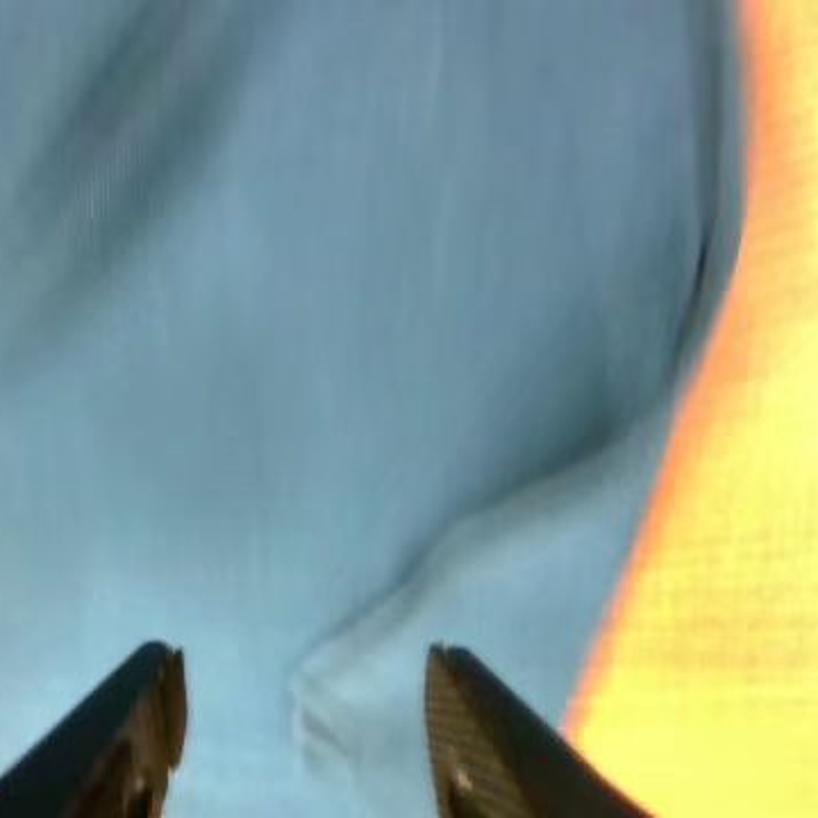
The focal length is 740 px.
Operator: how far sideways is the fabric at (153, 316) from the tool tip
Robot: Approximately 0.042 m to the left.
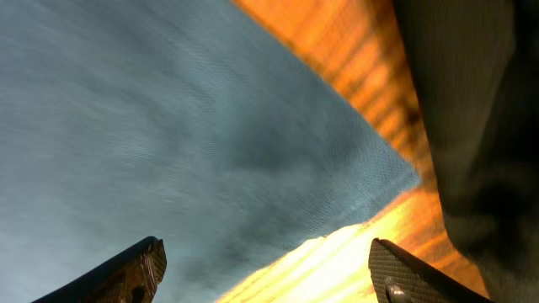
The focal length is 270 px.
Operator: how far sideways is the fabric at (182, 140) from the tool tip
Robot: Approximately 0.036 m to the left.
